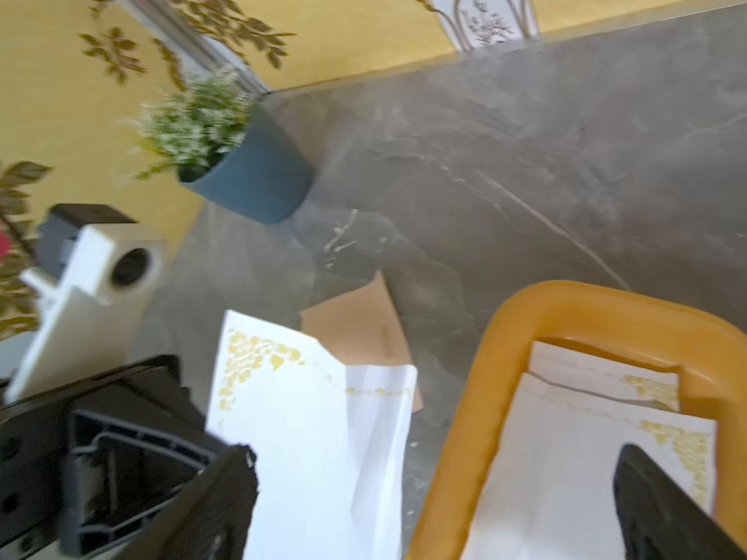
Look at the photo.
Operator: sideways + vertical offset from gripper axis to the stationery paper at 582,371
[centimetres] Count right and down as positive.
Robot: (10.8, 13.2)
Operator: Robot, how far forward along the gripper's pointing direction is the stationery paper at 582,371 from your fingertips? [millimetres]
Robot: 162
